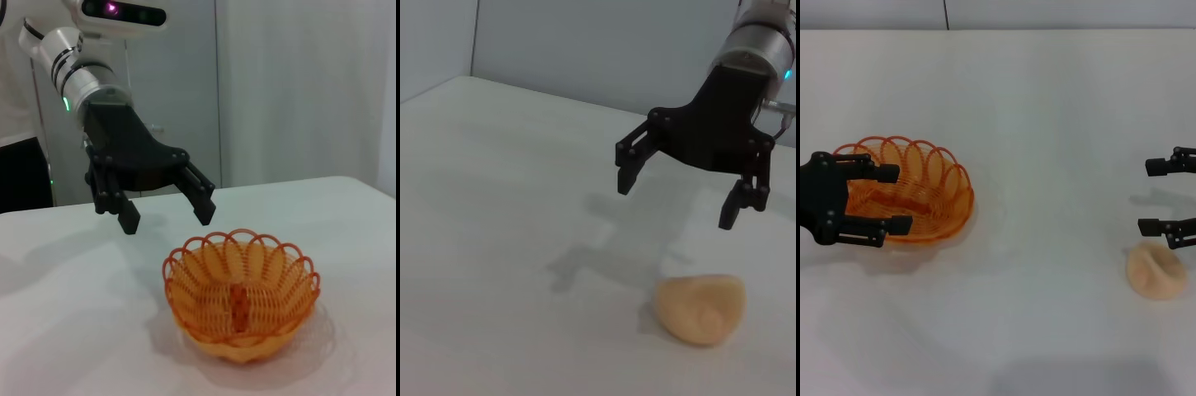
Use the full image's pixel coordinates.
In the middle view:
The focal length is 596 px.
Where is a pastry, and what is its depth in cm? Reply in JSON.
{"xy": [701, 309], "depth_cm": 42.7}
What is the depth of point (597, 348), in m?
0.407
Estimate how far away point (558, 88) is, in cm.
95.2
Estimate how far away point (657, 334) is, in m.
0.430
